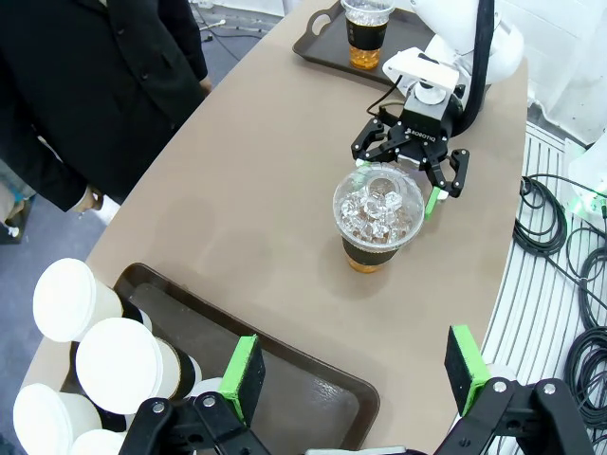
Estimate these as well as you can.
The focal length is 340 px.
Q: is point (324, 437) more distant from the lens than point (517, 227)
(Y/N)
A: N.
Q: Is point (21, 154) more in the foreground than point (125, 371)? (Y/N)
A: N.
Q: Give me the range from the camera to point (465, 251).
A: 0.461m.
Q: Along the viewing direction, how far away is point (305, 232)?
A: 0.487m.
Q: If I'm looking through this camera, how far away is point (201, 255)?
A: 0.482m.
